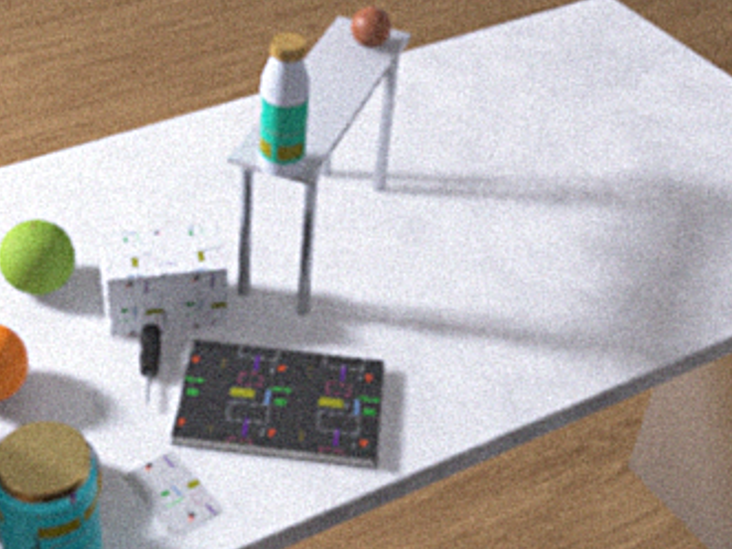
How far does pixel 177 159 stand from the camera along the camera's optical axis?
1542 millimetres

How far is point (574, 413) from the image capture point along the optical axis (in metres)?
1.304

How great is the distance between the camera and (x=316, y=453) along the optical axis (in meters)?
1.199

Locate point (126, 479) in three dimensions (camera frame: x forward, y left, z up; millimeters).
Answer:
(1169, 217, -186)

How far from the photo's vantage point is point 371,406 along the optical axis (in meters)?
1.249

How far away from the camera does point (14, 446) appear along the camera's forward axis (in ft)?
3.277

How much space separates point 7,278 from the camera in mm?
1310

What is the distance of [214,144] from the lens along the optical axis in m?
1.571

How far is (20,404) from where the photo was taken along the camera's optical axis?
122.6cm

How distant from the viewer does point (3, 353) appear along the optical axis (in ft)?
3.891
